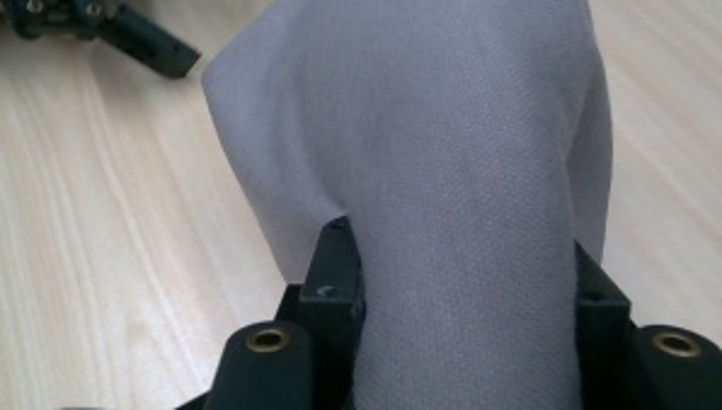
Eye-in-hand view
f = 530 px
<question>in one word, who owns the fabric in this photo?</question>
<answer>unknown</answer>
<question>Calculate the distance from the point at 216,190 to the cloth at 456,144. Measure in centimeters. Round it.</question>
<answer>18 centimeters</answer>
<question>Does the point at 337,396 lie farther from the camera than the point at 216,190?</question>
<answer>No</answer>
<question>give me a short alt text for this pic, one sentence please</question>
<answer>a grey cloth held between two black gripper fingers above a light wood-look surface.</answer>
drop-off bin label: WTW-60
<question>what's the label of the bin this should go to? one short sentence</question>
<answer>it should go to the bin labelled WTW-60.</answer>
<question>The point at 151,52 is how far from the point at 505,367, in centimeters? Round it.</question>
<answer>24 centimeters</answer>
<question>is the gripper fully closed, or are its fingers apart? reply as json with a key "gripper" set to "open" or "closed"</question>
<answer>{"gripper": "open"}</answer>
<question>Let me know the depth of the cloth at 456,144. Measure in centimeters. Round it.</question>
<answer>7 centimeters</answer>
